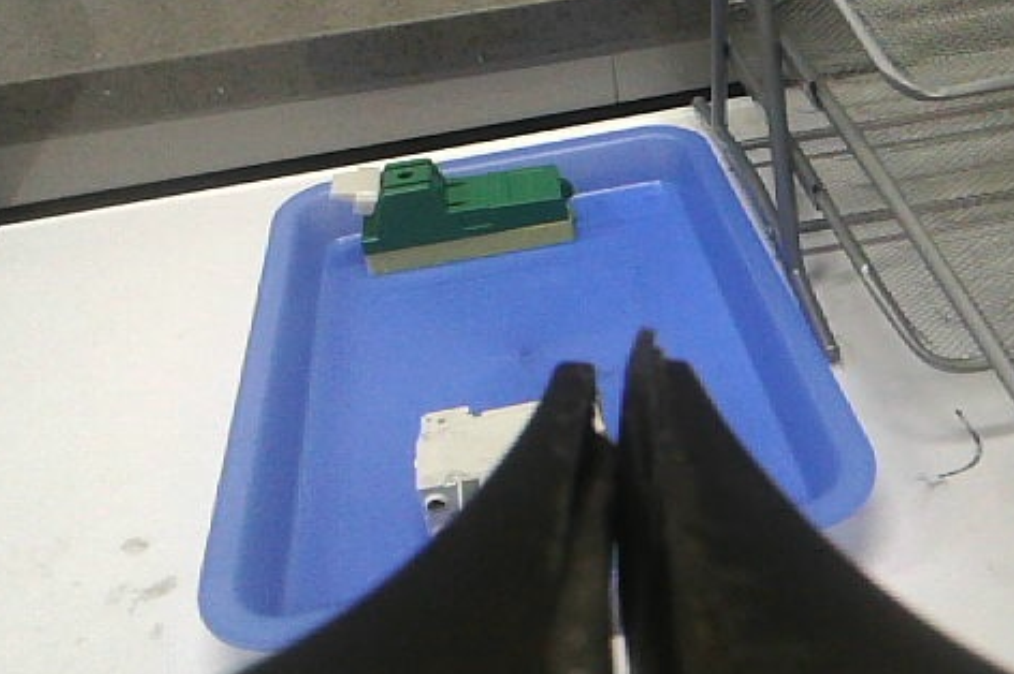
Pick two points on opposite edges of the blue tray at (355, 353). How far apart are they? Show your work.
True size ≈ 25.6 cm
Edges: (230, 431), (796, 305)
Size in pixels = √((796 − 230)² + (431 − 305)²) = 580 px
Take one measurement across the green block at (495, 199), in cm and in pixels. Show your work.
True size ≈ 11.4 cm
Edges: (363, 222), (569, 187)
Size in pixels = √((569 − 363)² + (222 − 187)²) = 209 px
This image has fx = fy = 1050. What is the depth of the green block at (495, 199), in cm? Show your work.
Depth = focal length × true size ÷ size in pixels = 1050 × 11.4 ÷ 209 = 57.3 cm
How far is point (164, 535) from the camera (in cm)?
44.8
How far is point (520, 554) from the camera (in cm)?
7.8
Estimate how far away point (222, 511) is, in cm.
41.8
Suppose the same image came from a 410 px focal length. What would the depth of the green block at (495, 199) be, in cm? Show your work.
Depth = focal length × true size ÷ size in pixels = 410 × 11.4 ÷ 209 = 22.4 cm
